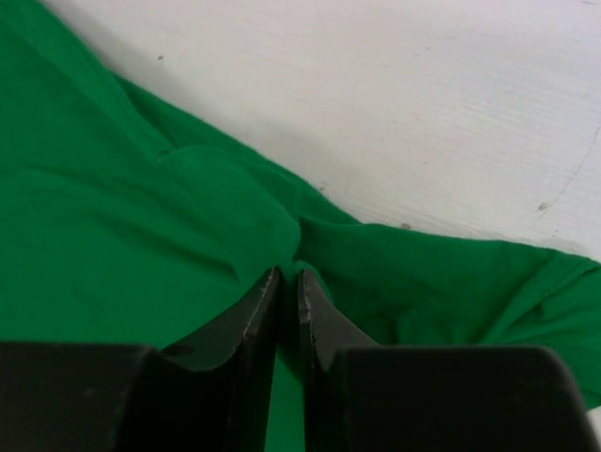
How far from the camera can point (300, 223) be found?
223mm

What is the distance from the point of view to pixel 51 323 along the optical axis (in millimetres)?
279

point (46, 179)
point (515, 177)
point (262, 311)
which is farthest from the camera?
point (46, 179)

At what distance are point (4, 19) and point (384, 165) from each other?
0.30 meters

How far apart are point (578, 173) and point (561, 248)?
4.1cm

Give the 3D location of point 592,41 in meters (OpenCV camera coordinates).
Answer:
(0.159, -0.100, 0.215)

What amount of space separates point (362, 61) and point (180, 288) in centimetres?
18.3

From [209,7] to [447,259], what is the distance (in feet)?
0.76

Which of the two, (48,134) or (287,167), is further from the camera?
(48,134)

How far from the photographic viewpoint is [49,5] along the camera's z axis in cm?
31.6

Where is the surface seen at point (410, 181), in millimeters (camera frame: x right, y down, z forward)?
(64, -26, 232)

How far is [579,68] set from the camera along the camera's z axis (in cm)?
21.5

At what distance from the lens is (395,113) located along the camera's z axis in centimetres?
23.8

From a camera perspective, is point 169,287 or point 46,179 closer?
point 169,287

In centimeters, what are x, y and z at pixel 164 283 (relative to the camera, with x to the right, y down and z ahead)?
(-8.9, 3.8, 26.0)

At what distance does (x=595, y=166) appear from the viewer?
208mm

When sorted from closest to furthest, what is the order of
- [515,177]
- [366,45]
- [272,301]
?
[272,301], [515,177], [366,45]

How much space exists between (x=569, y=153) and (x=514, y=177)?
0.03 metres

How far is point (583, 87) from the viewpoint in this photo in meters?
0.21

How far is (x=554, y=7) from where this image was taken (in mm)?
221

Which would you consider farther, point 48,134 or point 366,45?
point 48,134

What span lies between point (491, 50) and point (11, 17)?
0.33 meters

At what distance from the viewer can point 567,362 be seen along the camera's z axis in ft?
0.63
